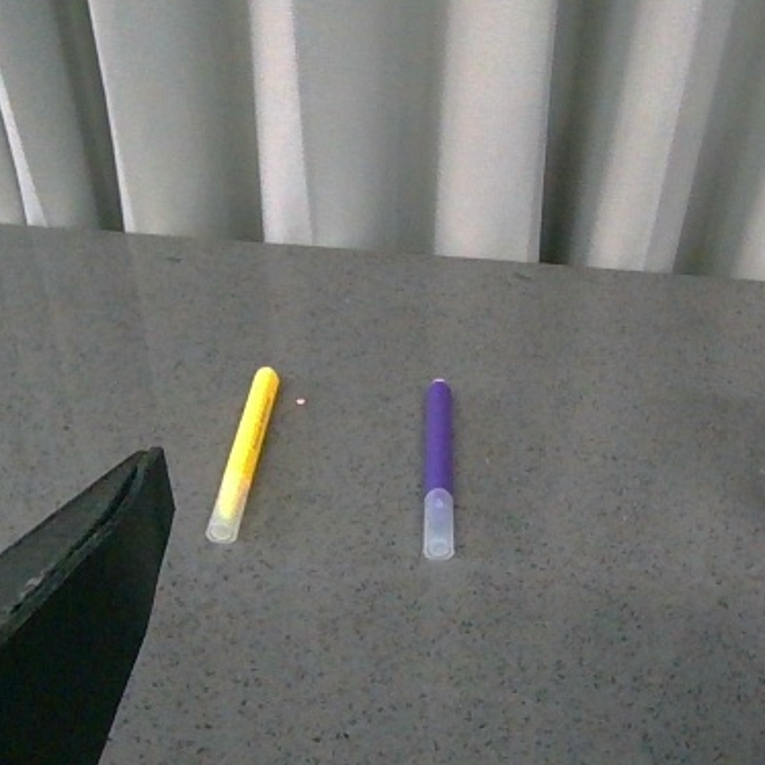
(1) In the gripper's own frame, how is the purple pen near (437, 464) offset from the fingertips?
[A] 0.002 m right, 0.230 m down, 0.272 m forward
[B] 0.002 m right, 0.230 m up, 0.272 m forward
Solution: A
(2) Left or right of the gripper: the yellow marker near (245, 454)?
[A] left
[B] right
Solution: A
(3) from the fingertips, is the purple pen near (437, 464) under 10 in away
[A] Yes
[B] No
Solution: B
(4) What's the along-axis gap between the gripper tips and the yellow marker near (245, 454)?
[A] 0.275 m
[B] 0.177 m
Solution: A
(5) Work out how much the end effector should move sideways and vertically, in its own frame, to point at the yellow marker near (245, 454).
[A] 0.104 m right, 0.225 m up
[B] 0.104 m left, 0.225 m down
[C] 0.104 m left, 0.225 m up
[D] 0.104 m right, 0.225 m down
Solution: B
